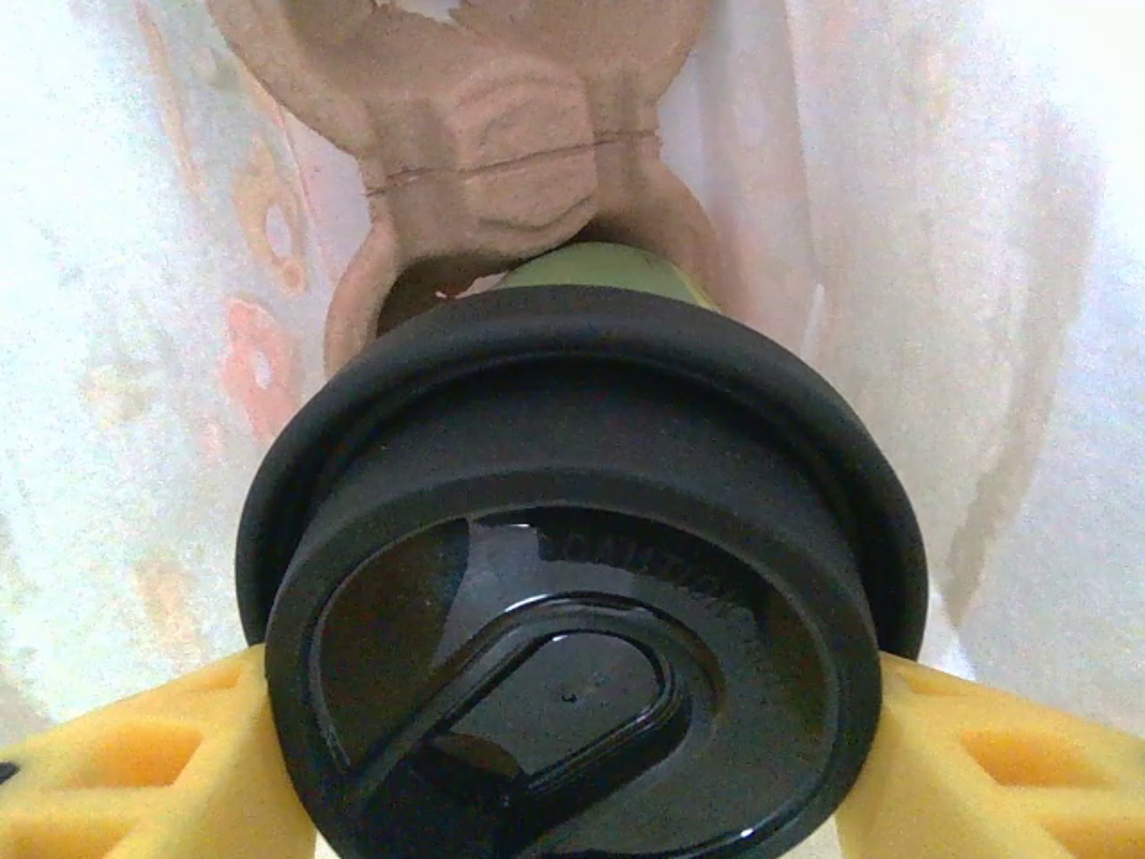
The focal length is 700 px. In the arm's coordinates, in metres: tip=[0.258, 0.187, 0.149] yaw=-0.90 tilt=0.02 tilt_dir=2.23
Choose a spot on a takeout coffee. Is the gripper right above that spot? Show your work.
Takeout coffee: at (573, 591)
Going straight down, the gripper lands at: (582, 686)
Error right in the picture ≈ -0.001 m
Error up in the picture ≈ 0.023 m
Picture right, in the arm's axes = (cos(yaw), sin(yaw)) = (cos(-0.90), sin(-0.90)) = (0.622, -0.783)
Picture up, in the arm's axes = (-sin(yaw), cos(yaw)) = (0.783, 0.622)
Move = error right * picture right + error up * picture up = -0.001 * (0.622, -0.783) + 0.023 * (0.783, 0.622) = (0.017, 0.015) m
Goal = tip + move = (0.258, 0.187) + (0.017, 0.015) = (0.275, 0.202) m
Length of the move = sqrt(0.017^2 + 0.015^2) = 0.023 m
Lined up (within 0.02 m)? 0.023 >= 0.02, so no
